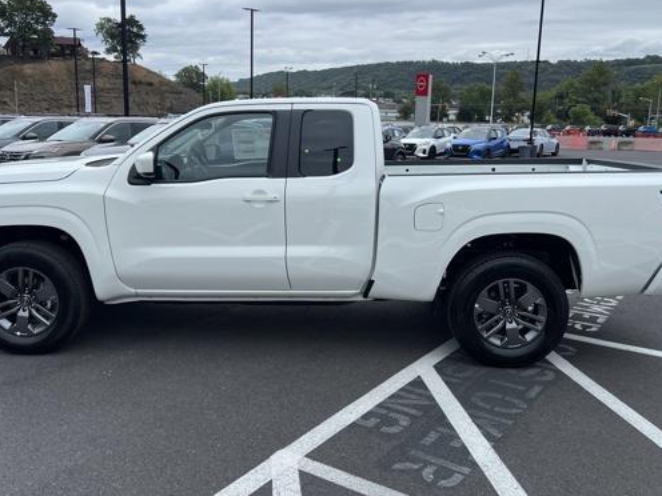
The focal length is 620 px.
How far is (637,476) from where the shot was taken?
3249mm

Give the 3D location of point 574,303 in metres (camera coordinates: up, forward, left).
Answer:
(-0.56, 6.39, -2.46)

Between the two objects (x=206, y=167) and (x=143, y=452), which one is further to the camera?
(x=206, y=167)

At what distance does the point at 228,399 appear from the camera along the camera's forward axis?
4011 mm

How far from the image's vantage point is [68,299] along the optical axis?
4.55 m

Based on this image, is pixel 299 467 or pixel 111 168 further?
pixel 111 168

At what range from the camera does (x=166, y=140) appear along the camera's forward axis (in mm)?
4451

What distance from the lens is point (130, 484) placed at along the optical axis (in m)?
3.06

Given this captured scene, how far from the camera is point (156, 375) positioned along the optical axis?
14.3 feet

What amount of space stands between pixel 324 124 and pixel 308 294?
1.25 metres

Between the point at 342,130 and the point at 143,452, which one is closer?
the point at 143,452

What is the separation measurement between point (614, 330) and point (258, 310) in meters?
3.17

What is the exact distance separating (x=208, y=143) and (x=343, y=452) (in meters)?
2.39

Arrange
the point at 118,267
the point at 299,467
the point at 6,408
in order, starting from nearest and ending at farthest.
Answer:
the point at 299,467
the point at 6,408
the point at 118,267

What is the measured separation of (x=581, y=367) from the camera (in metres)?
4.70

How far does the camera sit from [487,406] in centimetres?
401

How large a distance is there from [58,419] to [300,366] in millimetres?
1661

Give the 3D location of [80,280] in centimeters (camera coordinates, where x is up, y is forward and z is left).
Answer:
(-24, 457, 185)

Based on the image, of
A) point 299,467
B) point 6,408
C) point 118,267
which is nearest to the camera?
point 299,467

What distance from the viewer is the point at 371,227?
4.41 m

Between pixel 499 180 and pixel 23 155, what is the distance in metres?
10.8

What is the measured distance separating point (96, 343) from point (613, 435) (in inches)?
147

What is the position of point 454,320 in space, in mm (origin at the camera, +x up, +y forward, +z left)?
(-522, 4541, -889)
